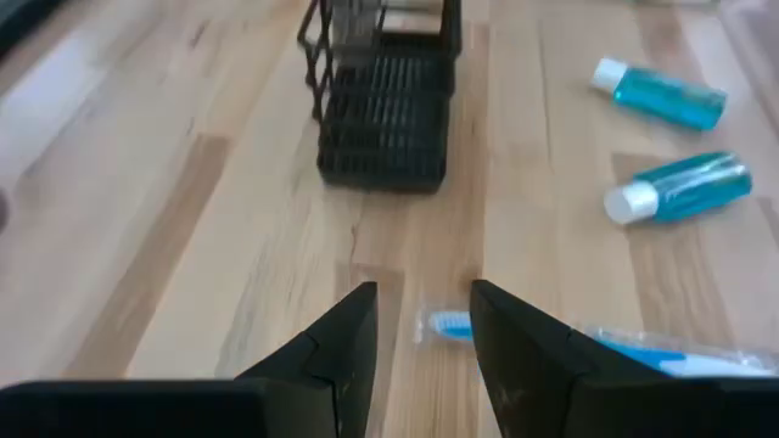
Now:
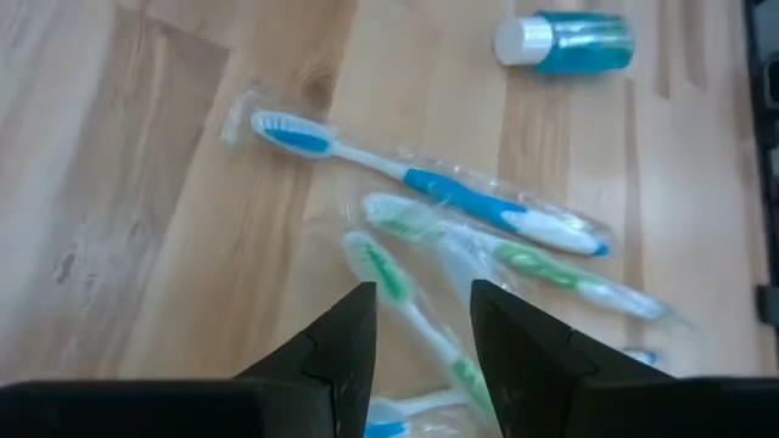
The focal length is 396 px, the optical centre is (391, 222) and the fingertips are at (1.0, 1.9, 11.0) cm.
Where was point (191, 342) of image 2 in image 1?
out of view
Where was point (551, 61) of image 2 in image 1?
[664, 211]
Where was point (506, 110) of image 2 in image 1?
[634, 261]
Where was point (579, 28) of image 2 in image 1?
[682, 177]
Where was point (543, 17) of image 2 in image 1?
[642, 180]
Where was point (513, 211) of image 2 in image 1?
[670, 360]
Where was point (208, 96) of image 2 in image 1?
[396, 311]
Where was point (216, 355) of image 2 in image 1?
out of view
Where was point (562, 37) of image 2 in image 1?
[667, 190]
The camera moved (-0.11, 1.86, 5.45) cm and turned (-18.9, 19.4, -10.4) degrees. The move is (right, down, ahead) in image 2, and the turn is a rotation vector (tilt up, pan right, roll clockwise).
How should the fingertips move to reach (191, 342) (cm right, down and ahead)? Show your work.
Same point in image 1: out of view, so can't triangulate
Estimated depth ≈ 13.1 cm
Right of the camera = (x - centre x) × depth / focal length = (191 - 391) × 13.1 / 396 = -6.6 cm
Down from the camera = (y - centre y) × depth / focal length = (342 - 222) × 13.1 / 396 = 4.0 cm
Offset = (right, down, depth) - fingertips = (-6.6, 4.0, 13.1) - (1.0, 1.9, 11.0) = (-7.6, 2.1, 2.1) cm
If I closed now, would that point be between the fingertips? no
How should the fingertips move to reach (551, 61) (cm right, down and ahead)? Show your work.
Same point in image 1: (664, 211)
Lens distortion: small
Corrected for the turn = (664, 211) rotated by (18.9, -19.4, 10.4) degrees = (514, 120)
Disparity in y = 120 - 61 = 59 px
Pixels from centre = 120 - 222 = -102 px
Depth = (focal length × move down - pixels from centre × move ahead) / disparity = (396 × 1.86 - (-102) × 5.45) / 59 = (736.56 - (-555.9)) / 59 = 1292.46 / 59 = 21.9 cm
Right of the camera = (x - centre x) × depth / focal length = (551 - 391) × 21.9 / 396 = 8.8 cm
Down from the camera = (y - centre y) × depth / focal length = (61 - 222) × 21.9 / 396 = -8.9 cm
Offset = (right, down, depth) - fingertips = (8.8, -8.9, 21.9) - (1.0, 1.9, 11.0) = (7.8, -10.8, 10.9) cm
If I closed now, would that point be between the fingertips? no
